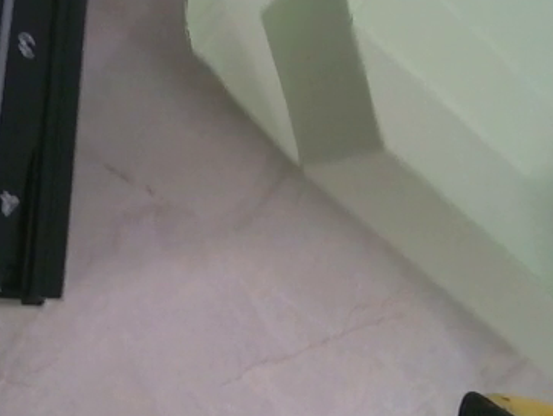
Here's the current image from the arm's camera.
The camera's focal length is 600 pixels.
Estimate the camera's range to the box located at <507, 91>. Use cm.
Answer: Roughly 27.4 centimetres
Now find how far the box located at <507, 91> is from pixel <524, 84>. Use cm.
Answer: Roughly 1.2 centimetres
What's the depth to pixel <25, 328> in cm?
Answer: Roughly 16.3 centimetres
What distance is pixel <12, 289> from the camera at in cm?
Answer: Roughly 12.6 centimetres
